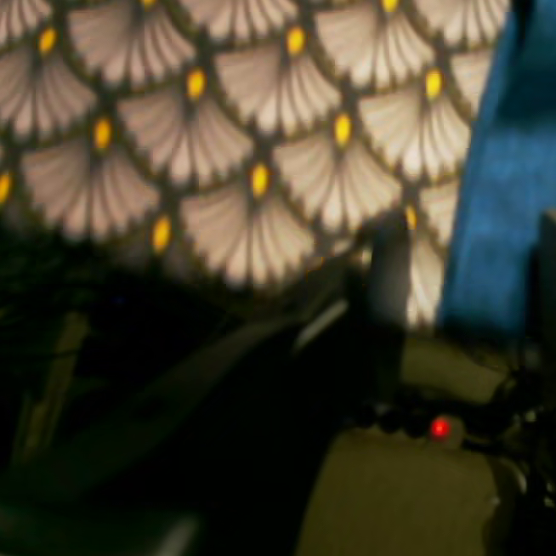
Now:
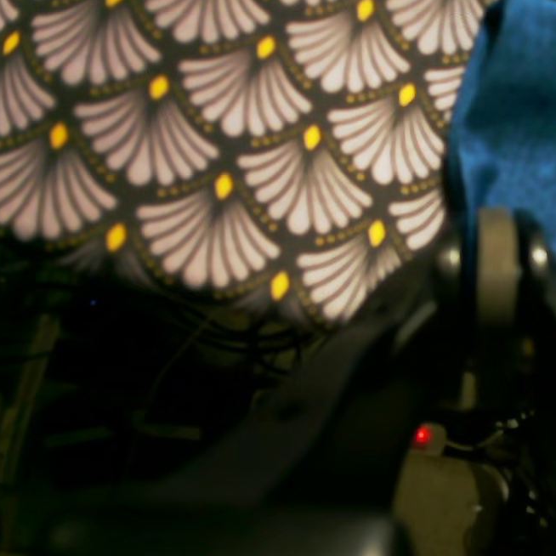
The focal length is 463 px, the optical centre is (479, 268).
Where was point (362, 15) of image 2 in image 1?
[387, 4]
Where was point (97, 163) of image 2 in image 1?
[141, 158]
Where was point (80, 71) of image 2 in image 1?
[120, 68]
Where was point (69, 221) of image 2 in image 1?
[115, 217]
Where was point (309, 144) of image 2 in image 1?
[340, 135]
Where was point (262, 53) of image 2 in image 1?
[292, 45]
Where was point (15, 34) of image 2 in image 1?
[51, 30]
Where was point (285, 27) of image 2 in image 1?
[313, 18]
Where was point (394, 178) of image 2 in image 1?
[423, 166]
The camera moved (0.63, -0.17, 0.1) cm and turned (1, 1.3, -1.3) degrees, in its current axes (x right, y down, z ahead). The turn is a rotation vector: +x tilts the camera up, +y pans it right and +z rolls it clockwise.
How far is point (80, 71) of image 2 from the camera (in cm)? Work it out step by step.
In image 1: (120, 68)
Lens distortion: too large to triangulate
Depth by eye: about 11.6 cm
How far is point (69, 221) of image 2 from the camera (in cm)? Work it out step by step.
In image 1: (115, 217)
Lens distortion: too large to triangulate
Depth by eye: about 11.0 cm
